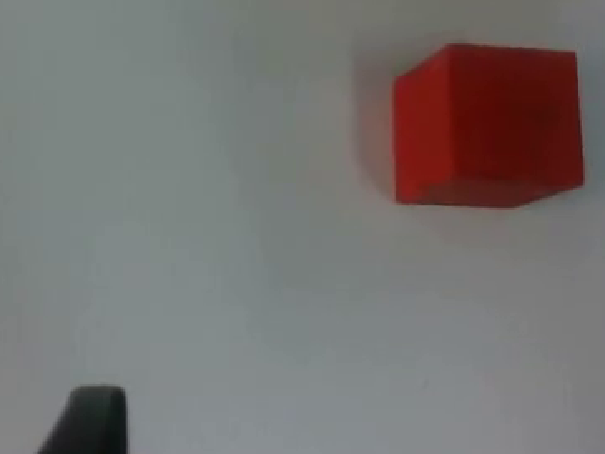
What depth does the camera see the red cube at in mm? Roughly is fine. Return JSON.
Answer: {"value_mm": 348}
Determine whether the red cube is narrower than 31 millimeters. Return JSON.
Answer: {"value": false}
